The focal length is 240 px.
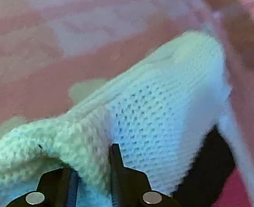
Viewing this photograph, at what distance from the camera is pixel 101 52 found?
0.587 ft

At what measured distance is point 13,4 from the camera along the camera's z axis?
5.42 inches

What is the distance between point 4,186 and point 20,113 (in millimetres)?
44

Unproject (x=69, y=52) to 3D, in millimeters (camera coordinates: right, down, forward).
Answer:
(-39, -35, 160)

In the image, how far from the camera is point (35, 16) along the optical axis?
0.483 feet

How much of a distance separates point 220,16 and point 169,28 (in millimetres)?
92

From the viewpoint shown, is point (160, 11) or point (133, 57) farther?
point (160, 11)

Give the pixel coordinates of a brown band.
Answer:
(250, 29)

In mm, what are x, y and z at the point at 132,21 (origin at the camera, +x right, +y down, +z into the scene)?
(6, -74, 212)

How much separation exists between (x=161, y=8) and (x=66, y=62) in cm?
14.3

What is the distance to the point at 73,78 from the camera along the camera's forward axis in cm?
15.7

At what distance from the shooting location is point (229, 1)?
0.816ft

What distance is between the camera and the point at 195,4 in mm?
289

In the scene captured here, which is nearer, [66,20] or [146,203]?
[146,203]

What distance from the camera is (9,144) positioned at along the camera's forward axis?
0.11 m

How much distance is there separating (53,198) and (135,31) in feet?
0.55

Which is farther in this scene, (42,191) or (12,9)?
(12,9)

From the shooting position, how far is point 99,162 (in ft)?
0.36
